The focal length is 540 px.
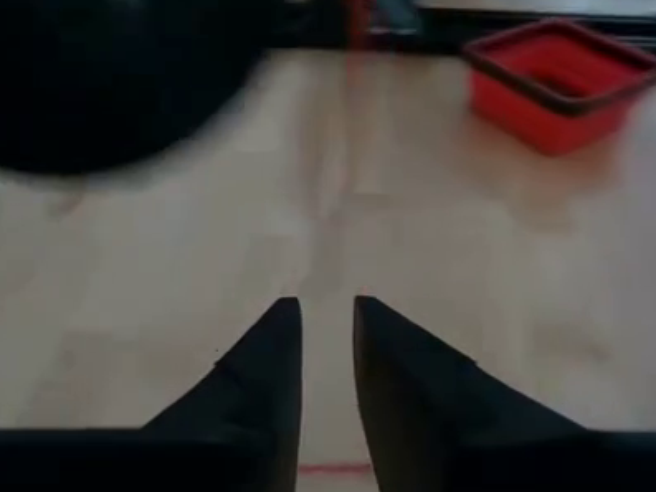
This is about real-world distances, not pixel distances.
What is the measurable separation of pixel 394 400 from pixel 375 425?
1.3 centimetres

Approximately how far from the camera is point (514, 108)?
434 millimetres

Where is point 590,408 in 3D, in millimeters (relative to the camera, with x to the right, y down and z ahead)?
(130, 81, 282)

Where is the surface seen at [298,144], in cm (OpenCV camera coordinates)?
(-2.5, -8.3, 43.8)

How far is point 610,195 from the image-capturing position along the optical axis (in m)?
0.401

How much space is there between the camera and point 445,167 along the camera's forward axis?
0.421 meters

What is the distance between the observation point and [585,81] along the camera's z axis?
47.8 cm

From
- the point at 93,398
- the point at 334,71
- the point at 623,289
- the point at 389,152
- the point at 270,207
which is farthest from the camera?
the point at 334,71

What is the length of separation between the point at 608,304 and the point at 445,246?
0.098m

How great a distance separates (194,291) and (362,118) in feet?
0.753

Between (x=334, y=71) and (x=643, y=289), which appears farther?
(x=334, y=71)

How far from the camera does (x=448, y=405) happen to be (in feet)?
0.212

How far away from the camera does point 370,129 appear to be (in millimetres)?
454

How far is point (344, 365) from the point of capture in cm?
29.3

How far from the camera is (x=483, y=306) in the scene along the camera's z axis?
1.067ft

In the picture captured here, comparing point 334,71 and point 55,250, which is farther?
point 334,71

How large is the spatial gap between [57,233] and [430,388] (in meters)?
0.351
